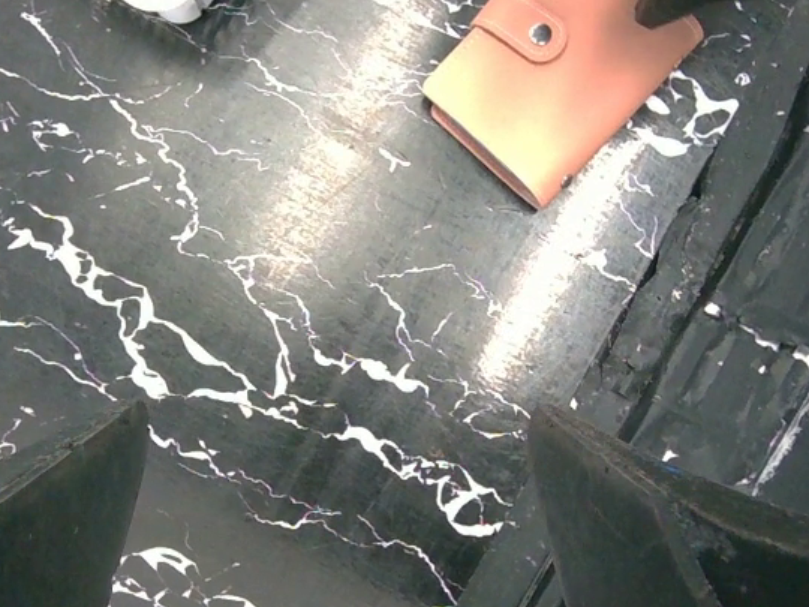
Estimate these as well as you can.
Question: If you want to line up with the white basket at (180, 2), is it a left or a right move?
Answer: left

Question: tcp to the white basket along the approach axis, how far
Answer in centimetres. Digits only.
Answer: 20.4

